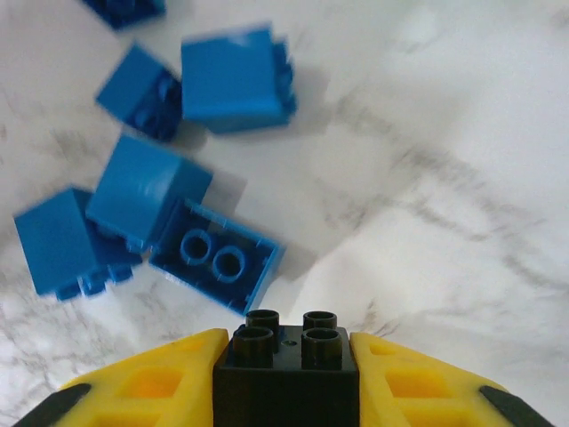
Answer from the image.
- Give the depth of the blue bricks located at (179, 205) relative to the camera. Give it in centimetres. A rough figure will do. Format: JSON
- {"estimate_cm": 15}
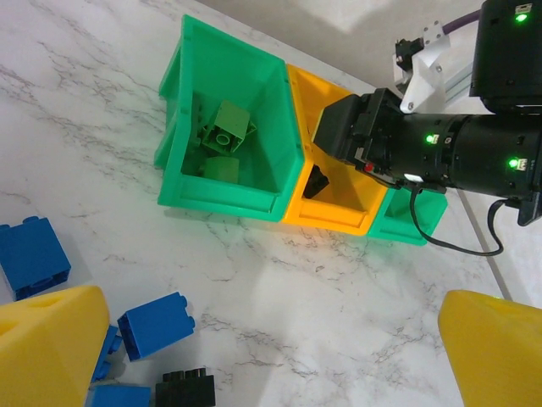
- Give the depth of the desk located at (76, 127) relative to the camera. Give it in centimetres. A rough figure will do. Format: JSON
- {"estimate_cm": 29}
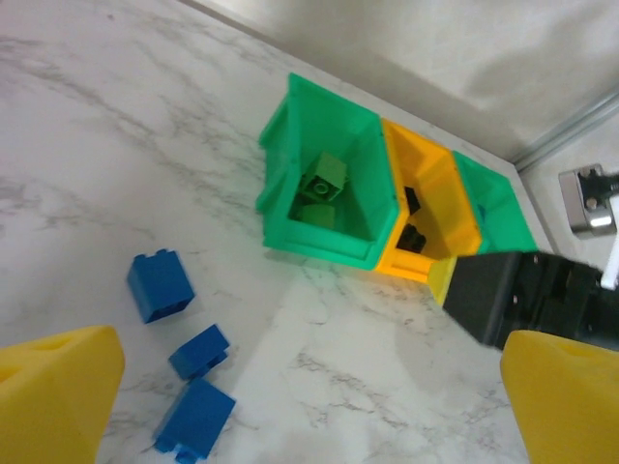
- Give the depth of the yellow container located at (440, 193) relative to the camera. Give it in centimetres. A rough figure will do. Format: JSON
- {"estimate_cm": 48}
